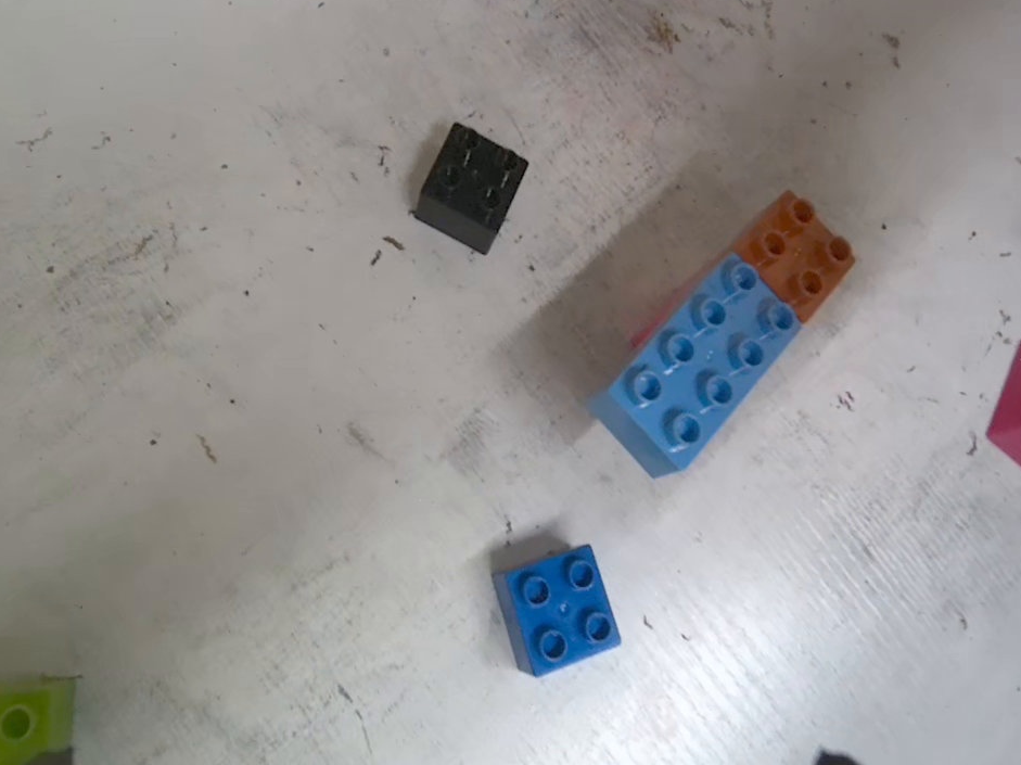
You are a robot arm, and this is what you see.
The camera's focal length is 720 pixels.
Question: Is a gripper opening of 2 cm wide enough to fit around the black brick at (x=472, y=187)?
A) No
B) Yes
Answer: A

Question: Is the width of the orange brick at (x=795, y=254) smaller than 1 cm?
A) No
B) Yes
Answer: A

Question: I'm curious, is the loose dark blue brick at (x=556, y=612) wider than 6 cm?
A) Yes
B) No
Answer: B

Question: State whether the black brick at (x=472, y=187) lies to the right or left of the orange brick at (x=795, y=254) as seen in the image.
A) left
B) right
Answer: A

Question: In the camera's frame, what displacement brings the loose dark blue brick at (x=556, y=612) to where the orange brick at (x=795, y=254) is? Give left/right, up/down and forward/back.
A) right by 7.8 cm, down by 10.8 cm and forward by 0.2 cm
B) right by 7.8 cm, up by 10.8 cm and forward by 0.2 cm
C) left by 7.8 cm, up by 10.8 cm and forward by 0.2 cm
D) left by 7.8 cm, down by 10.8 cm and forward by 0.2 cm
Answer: B

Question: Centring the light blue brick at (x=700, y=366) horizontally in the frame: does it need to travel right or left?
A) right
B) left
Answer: B

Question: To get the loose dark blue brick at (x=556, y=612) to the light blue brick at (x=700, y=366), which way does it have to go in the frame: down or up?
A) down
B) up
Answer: B

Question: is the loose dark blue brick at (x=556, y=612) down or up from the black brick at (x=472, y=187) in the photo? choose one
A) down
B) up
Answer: A

